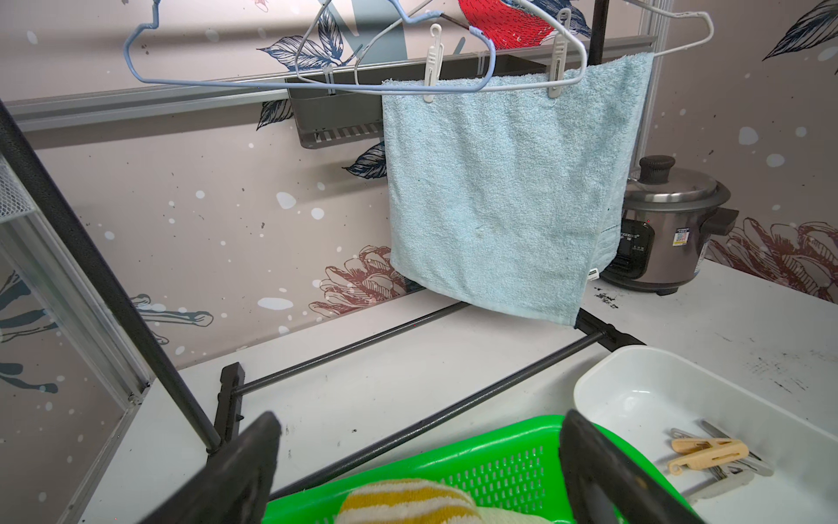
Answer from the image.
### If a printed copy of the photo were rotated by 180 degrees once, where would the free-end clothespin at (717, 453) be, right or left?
Left.

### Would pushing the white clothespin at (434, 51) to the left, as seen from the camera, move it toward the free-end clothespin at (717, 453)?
No.

